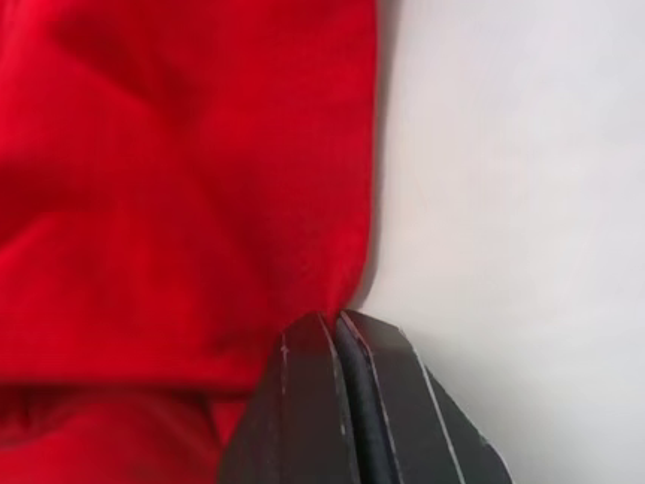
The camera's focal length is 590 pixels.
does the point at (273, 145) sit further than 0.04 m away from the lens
yes
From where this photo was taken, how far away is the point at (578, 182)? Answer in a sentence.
Looking through the camera, the point at (578, 182) is about 9.7 cm away.
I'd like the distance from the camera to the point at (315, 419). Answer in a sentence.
Relative to the camera, the point at (315, 419) sits at a depth of 6.5 cm.
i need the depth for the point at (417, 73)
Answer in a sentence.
Along the camera's viewing axis, the point at (417, 73) is 10.6 cm out.
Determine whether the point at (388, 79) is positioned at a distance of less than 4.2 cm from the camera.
no
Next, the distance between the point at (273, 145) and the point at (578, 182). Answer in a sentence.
The segment joining the point at (273, 145) and the point at (578, 182) has a length of 5.0 cm.
